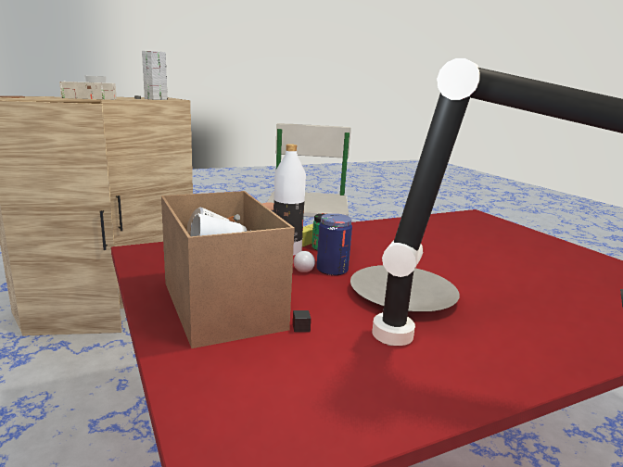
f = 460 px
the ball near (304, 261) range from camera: 118.4 cm
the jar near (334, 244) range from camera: 117.5 cm
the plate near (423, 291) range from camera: 114.3 cm
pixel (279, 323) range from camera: 92.0 cm
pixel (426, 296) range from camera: 111.5 cm
